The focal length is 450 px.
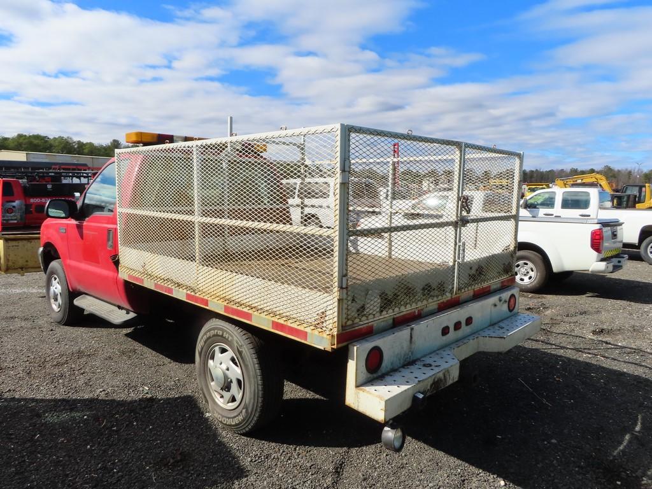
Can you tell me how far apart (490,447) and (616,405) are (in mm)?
1483

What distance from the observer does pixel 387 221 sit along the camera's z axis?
3461 mm

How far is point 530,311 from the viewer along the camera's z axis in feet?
22.6

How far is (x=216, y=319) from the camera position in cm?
337

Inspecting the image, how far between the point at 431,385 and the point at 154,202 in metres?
2.64

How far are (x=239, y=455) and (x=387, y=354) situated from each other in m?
1.26

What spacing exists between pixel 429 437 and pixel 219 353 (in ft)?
5.56

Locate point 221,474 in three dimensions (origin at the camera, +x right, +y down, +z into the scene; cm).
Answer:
(-67, 146, 285)

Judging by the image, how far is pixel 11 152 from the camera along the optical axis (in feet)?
196

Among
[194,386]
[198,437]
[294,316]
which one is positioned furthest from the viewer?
[194,386]

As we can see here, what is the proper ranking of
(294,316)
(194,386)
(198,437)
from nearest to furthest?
(294,316)
(198,437)
(194,386)

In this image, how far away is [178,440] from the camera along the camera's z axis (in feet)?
10.5

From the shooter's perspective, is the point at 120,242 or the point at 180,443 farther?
the point at 120,242

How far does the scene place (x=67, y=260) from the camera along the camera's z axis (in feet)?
17.1

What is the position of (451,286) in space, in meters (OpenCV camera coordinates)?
(0.97, 0.33, 3.45)

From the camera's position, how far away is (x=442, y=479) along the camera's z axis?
286 cm

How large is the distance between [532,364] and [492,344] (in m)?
1.60

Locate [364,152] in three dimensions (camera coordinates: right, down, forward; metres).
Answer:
(0.22, -0.53, 2.58)

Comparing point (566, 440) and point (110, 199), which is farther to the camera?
point (110, 199)

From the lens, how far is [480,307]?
366 cm

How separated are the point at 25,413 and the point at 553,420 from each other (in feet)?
13.8

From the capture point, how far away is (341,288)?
2.52 m
